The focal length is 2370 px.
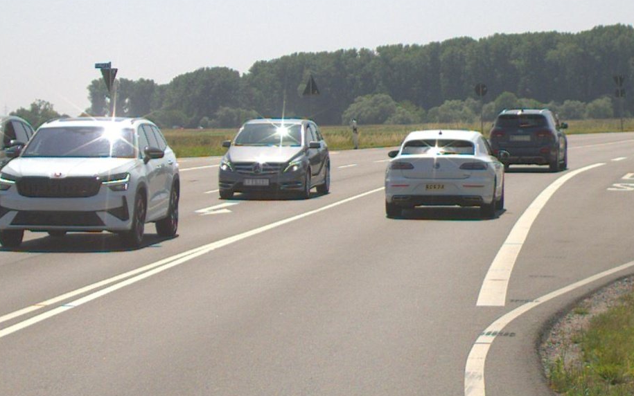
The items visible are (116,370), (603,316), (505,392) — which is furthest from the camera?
(603,316)

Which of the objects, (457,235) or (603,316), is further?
(457,235)

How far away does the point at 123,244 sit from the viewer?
1216 inches

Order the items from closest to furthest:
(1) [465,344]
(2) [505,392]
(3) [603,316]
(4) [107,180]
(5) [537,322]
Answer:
(2) [505,392] → (1) [465,344] → (5) [537,322] → (3) [603,316] → (4) [107,180]

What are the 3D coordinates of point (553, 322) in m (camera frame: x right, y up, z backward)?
(1.94, -1.01, -19.47)

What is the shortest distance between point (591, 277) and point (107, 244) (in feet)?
27.0

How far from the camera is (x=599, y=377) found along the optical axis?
1470cm

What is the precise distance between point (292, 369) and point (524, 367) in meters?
1.54

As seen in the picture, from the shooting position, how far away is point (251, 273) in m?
25.0

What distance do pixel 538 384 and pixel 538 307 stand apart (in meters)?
6.29

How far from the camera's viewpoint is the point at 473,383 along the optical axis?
14.8m

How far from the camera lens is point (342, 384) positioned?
14.7 metres

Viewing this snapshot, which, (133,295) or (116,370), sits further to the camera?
(133,295)

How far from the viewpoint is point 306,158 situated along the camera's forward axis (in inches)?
1859

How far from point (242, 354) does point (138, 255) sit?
11.4 meters

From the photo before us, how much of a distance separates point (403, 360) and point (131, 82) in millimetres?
58916

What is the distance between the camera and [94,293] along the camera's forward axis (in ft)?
73.0

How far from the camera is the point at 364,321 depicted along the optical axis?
63.2ft

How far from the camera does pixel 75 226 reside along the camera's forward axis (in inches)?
1189

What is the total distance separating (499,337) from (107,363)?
3.52 m

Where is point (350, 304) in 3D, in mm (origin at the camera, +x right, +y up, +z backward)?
(299, -946, -21195)

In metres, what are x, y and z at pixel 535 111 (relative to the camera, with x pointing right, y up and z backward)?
(5.82, 2.30, -63.13)

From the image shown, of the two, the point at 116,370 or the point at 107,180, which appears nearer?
the point at 116,370
